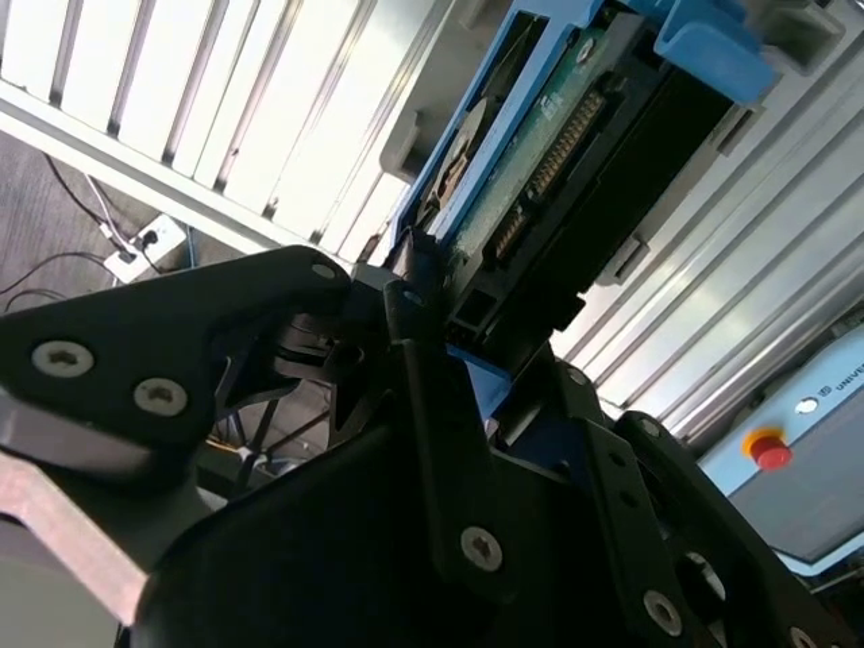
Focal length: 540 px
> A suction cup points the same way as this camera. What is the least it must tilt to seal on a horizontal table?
Approximately 32 deg.
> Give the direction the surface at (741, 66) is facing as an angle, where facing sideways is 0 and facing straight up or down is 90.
Approximately 79 deg.
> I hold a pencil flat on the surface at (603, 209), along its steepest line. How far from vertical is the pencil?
Approximately 85 deg.
